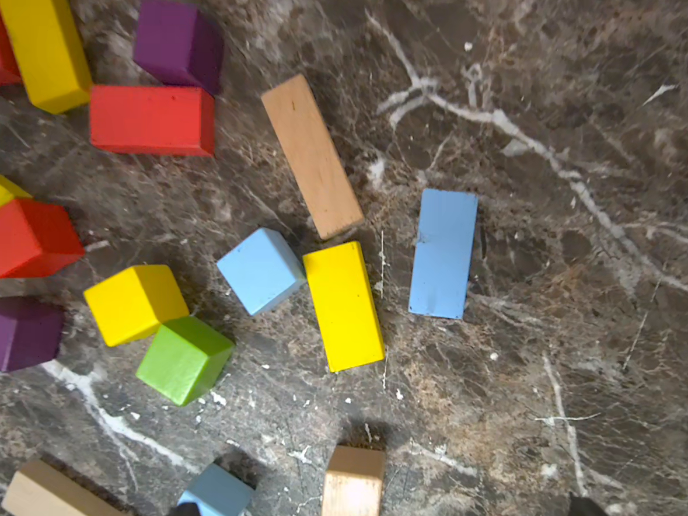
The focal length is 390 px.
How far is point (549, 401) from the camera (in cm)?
21.9
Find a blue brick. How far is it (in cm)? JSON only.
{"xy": [443, 254], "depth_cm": 20.1}
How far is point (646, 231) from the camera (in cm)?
20.9
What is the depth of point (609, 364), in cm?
21.6
